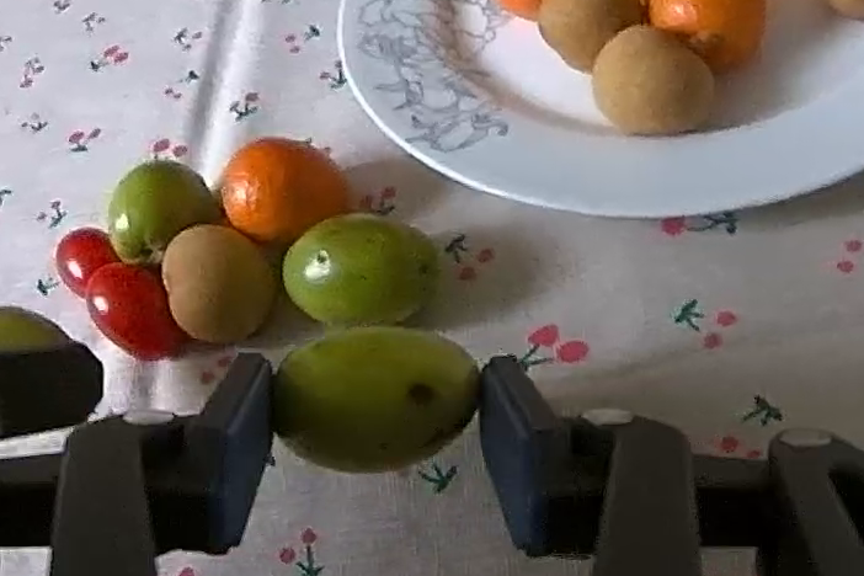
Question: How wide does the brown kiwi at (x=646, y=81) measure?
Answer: 30 millimetres

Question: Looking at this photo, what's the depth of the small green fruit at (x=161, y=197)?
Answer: 242 millimetres

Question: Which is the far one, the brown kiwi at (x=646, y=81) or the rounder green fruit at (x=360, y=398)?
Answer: the brown kiwi

